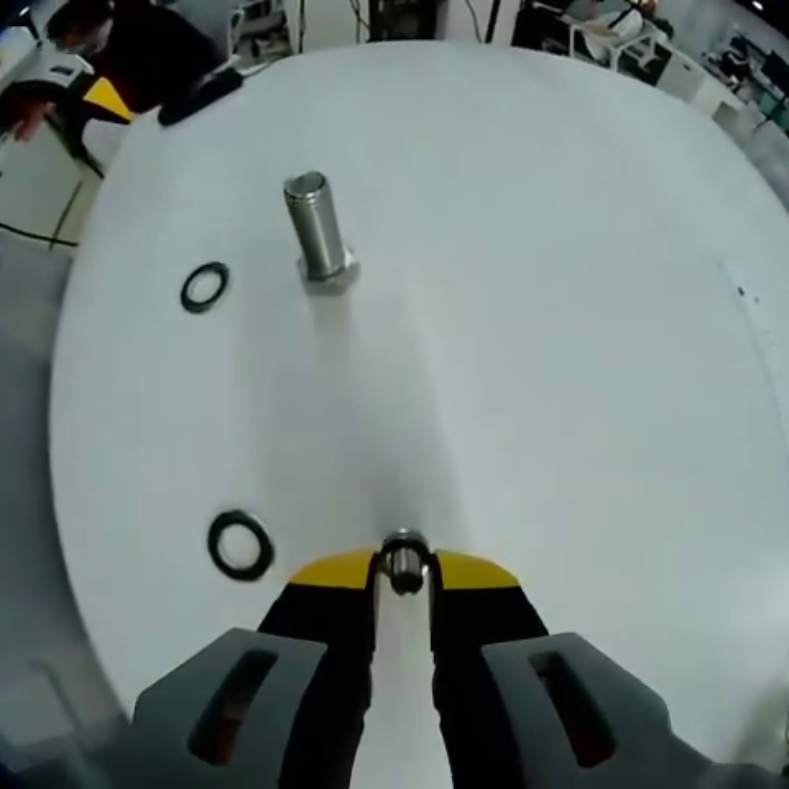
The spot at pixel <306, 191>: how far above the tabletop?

6.5 cm

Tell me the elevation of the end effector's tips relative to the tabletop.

1.9 cm

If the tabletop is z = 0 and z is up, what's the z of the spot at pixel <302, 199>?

6.3 cm

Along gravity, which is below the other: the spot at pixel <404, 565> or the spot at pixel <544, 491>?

the spot at pixel <544, 491>

